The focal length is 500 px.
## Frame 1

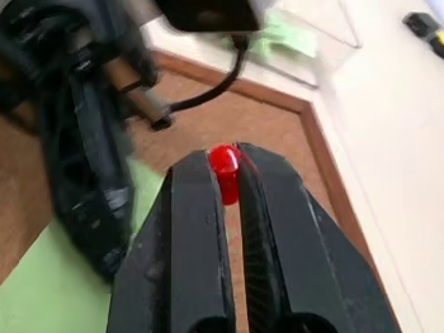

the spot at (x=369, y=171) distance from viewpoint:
43 cm
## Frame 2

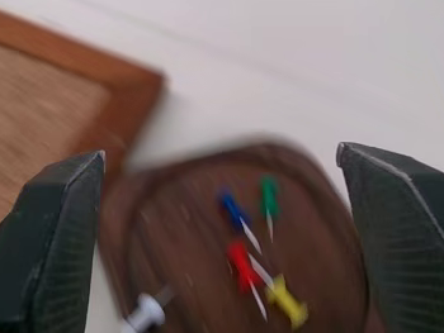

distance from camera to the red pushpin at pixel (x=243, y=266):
17 cm
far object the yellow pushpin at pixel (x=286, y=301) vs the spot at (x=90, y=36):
The spot at (x=90, y=36)
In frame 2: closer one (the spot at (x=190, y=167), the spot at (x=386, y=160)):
The spot at (x=386, y=160)
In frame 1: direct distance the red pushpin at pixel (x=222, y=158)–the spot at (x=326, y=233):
3 cm
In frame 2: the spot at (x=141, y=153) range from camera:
20 cm
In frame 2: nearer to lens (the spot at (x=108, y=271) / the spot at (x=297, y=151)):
The spot at (x=108, y=271)
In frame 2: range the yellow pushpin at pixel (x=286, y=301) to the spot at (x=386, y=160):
9 cm
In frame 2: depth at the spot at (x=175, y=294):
16 cm
